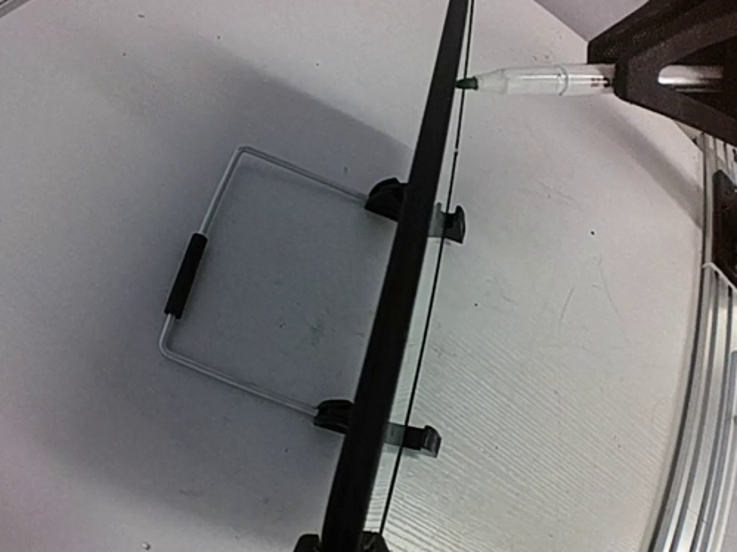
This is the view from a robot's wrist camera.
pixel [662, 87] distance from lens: 13.7 cm
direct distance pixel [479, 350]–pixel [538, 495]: 11.1 cm
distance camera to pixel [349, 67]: 41.9 cm
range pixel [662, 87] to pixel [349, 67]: 32.7 cm
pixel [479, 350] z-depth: 34.4 cm
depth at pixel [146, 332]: 26.8 cm
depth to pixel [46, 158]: 28.7 cm
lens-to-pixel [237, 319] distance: 29.1 cm
